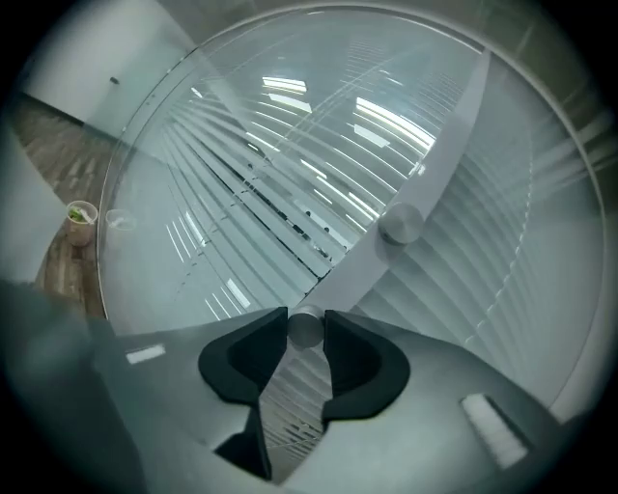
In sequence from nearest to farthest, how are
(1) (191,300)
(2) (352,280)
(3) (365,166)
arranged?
1. (2) (352,280)
2. (3) (365,166)
3. (1) (191,300)

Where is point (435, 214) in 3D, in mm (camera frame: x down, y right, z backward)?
(-28, 123, -114)

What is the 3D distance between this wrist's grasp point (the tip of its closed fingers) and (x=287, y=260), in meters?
0.064

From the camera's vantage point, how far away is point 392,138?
0.449ft

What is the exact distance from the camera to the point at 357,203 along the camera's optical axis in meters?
0.144

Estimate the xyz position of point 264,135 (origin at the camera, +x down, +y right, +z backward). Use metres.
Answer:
(-0.161, -0.067, -0.182)

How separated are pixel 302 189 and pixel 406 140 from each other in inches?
5.47

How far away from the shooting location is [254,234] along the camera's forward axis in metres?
0.170

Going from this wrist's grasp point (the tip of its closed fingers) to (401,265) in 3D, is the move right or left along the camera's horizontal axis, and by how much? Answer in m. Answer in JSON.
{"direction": "right", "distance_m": 0.090}

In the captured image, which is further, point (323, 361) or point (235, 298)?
point (235, 298)

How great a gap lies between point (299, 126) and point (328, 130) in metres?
0.042

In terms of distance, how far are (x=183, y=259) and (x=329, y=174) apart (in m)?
0.260

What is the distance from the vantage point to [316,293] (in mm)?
118

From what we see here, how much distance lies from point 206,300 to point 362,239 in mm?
223

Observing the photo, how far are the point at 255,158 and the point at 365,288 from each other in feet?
0.686

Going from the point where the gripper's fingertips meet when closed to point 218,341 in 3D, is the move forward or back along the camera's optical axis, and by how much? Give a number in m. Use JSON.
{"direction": "back", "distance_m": 0.053}

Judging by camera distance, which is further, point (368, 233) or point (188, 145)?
point (188, 145)

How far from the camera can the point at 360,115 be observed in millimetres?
148

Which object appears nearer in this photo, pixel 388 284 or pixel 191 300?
pixel 388 284

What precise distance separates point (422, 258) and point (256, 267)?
17.5 centimetres

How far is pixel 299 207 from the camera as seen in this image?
0.524 ft

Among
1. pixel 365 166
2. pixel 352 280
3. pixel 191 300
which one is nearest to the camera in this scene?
pixel 352 280

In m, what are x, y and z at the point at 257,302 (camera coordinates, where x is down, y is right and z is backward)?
(0.069, -0.062, -0.160)

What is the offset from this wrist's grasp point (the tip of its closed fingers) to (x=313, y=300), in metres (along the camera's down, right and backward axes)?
(-0.005, 0.010, -0.011)

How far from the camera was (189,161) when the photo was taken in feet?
0.715

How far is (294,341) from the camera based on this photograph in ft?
0.382

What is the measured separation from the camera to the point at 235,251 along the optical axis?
0.572 feet
